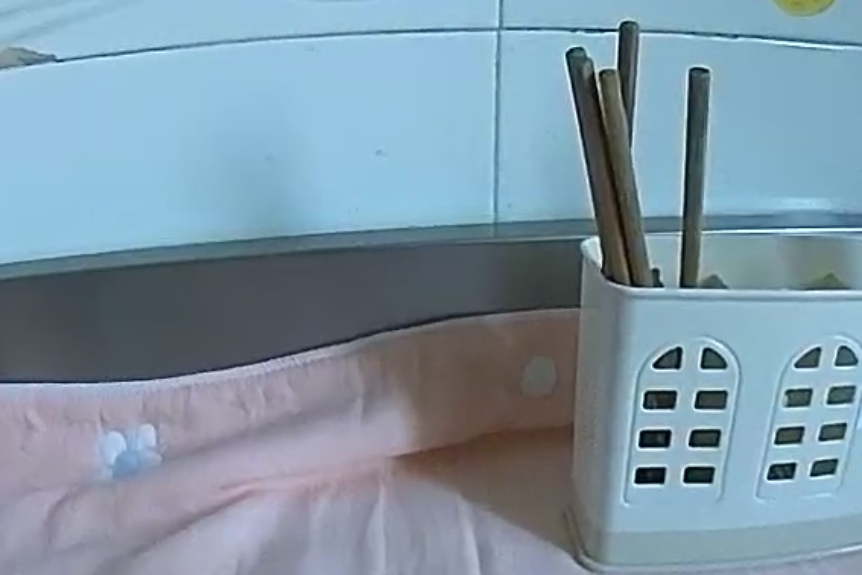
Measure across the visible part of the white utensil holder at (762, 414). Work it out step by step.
Physical size ≈ 15.6 cm
Opposite edges: (776, 233), (776, 560)
Apparent size = 560 - 233 = 327 px
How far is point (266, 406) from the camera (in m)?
0.48
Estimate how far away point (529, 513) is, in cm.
46.9
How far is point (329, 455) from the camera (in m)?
0.47
